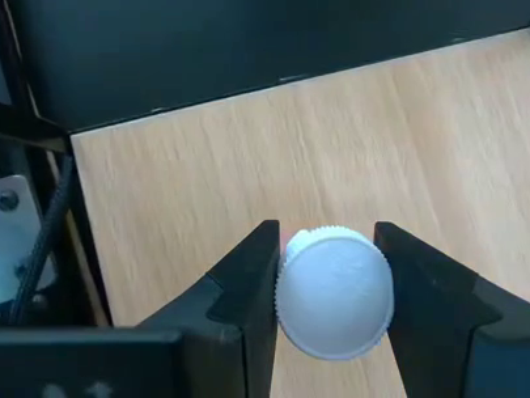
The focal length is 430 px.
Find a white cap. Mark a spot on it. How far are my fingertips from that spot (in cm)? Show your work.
Where the fingertips would meet: at (329, 240), depth: about 11.0 cm
White cap: at (334, 287), depth: about 8.6 cm
Forward = object depth - fingertip depth = 8.6 - 11.0 = -2.4 cm
Right of the fingertips: about -0.1 cm
Down from the fingertips: about 0.6 cm
Total distance = sqrt(forward^2 + right^2 + down^2) = sqrt((-2.4)^2 + (-0.1)^2 + 0.6^2) = 2.5 cm
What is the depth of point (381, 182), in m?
0.168
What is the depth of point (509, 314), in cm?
6.1
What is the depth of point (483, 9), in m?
0.224
